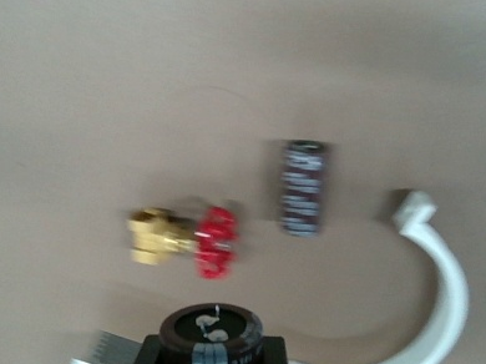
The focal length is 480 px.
Operator: Which direction, right or left, would a robot push the dark brown capacitor at 304,155 to get it to the white curved clamp at 418,359?
Robot: right
Operator: Considering only width, is the dark brown capacitor at 304,155 narrow enough to pass between fingers opened to 5 centimeters? True or false?
Robot: true
Operator: Which vertical direction in the frame gets the white curved clamp at 418,359 over to the dark brown capacitor at 304,155?
Robot: up
